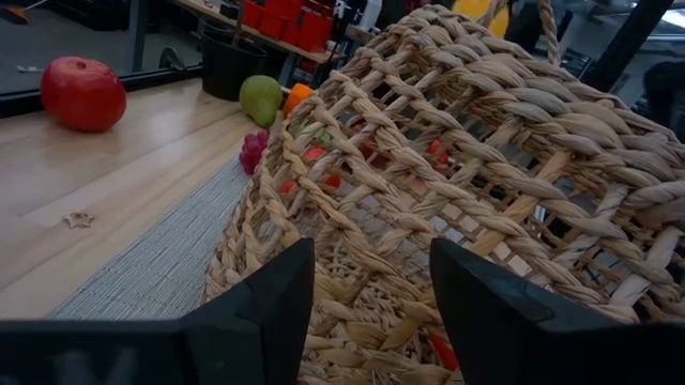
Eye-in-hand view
The red fruit at 81,89 sits 0.417 meters from the gripper's fingertips.
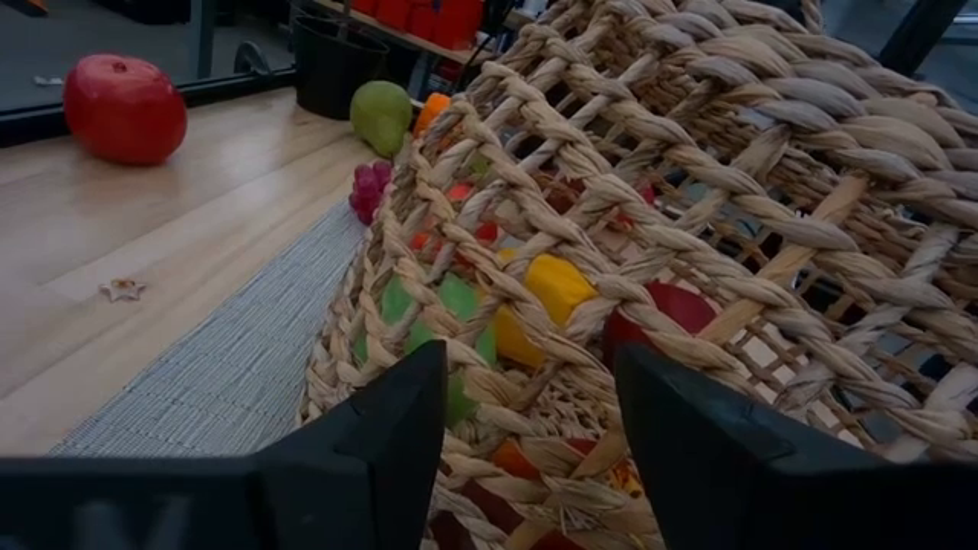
The red fruit at 124,101 sits 0.413 meters from the gripper's fingertips.
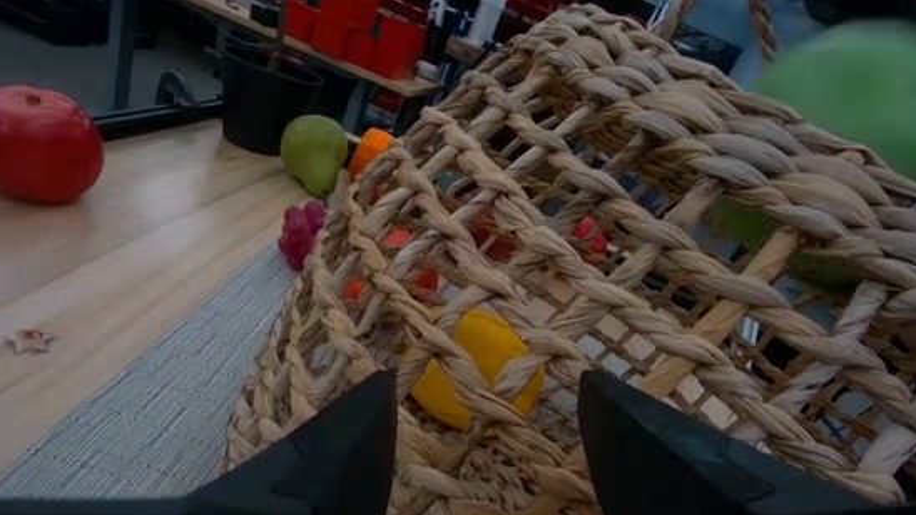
The red fruit at 34,132 sits 0.418 meters from the gripper's fingertips.
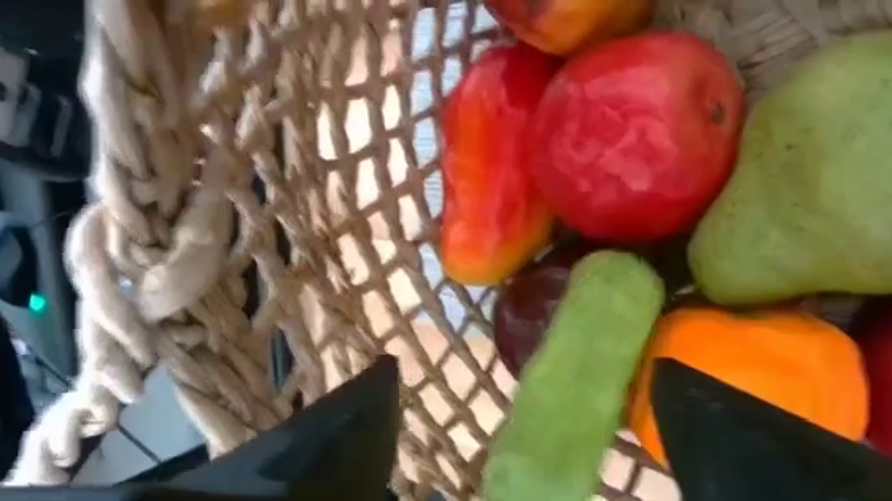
The red apple at 638,116 sits 0.106 meters from the gripper's fingertips.
